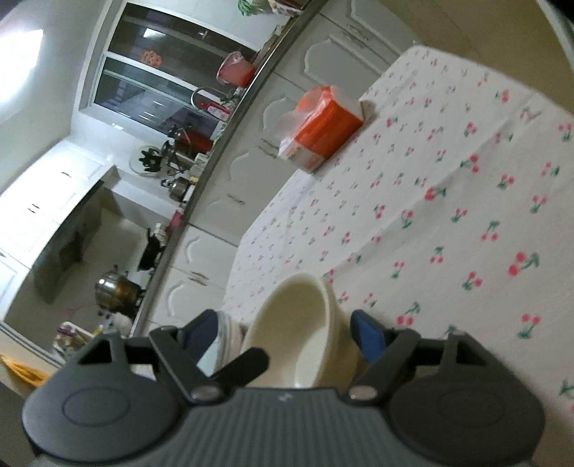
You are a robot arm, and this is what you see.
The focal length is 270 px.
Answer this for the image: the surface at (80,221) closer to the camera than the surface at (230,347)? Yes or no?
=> no
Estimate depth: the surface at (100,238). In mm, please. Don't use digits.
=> one thousand seven hundred eighty-seven millimetres
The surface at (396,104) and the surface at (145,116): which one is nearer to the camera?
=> the surface at (396,104)
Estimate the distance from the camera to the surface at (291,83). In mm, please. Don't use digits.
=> one thousand one hundred sixteen millimetres
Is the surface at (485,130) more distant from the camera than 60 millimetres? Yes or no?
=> yes
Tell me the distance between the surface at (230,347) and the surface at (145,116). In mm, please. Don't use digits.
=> two thousand two hundred thirty-four millimetres
